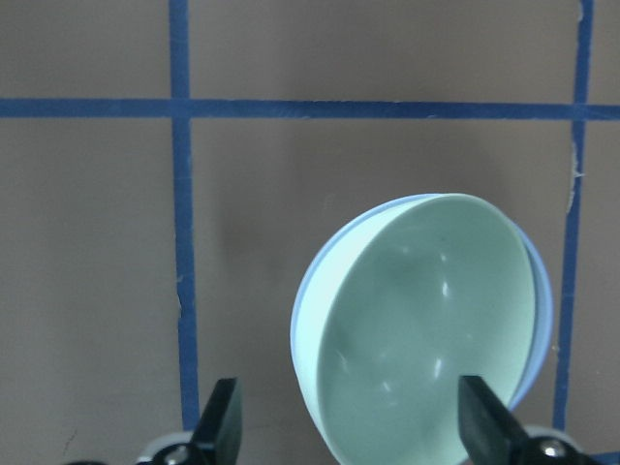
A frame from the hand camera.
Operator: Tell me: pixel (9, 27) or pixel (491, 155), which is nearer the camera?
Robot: Pixel (9, 27).
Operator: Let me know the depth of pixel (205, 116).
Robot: ~10 inches.
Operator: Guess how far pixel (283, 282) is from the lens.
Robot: ~10 inches.
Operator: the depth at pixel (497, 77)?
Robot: ~11 inches.
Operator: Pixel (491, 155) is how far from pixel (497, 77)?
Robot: ~2 inches.
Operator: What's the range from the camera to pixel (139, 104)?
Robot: ~10 inches.
